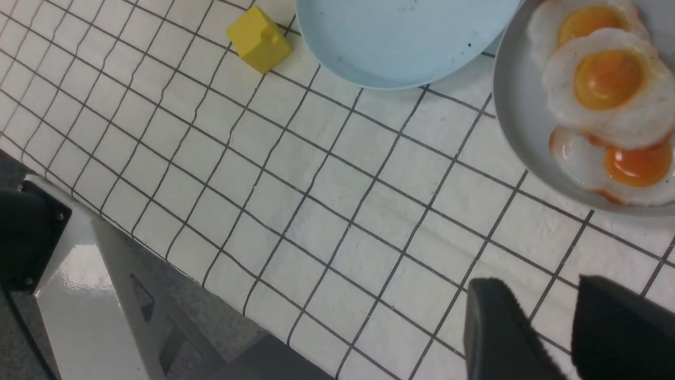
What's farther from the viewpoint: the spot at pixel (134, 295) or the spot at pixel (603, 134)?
spot at pixel (134, 295)
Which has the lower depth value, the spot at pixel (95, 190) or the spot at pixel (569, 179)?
spot at pixel (569, 179)
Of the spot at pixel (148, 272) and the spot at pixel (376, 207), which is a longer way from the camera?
spot at pixel (148, 272)
